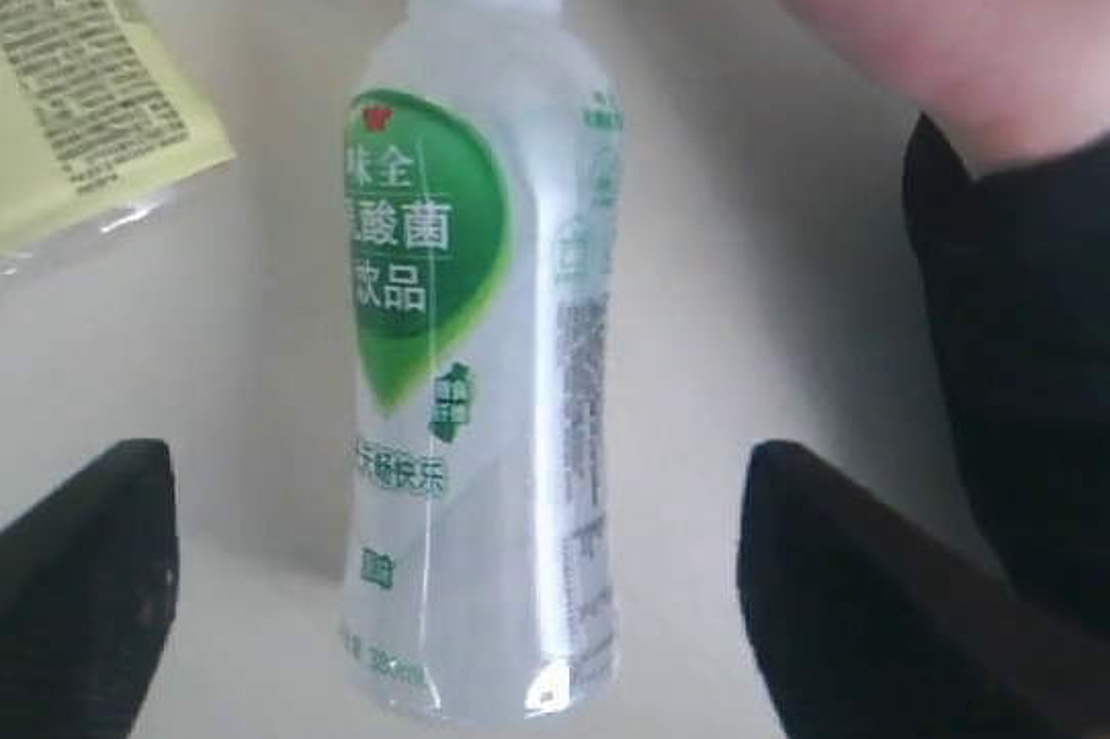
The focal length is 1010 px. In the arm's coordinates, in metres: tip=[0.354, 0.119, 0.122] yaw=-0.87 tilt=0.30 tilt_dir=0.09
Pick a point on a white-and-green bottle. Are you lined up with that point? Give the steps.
White-and-green bottle: at (459, 316)
Spot straight below the gripper: (376, 342)
Error right in the image ≈ 0.015 m
Error up in the image ≈ 0.007 m
Image right, in the arm's axes = (cos(yaw), sin(yaw)) = (cos(-0.87), sin(-0.87)) = (0.645, -0.764)
Image up, in the arm's axes = (-sin(yaw), cos(yaw)) = (0.764, 0.645)
Move = error right · image right + error up · image up = 0.015 · (0.645, -0.764) + 0.007 · (0.764, 0.645) = (0.015, -0.007) m
New position = tip + move = (0.354, 0.119) + (0.015, -0.007) = (0.369, 0.112) m
Length of the move = √(0.015² + (-0.007)²) = 0.017 m
Lined up (within 0.02 m)? 0.017 < 0.02, so yes
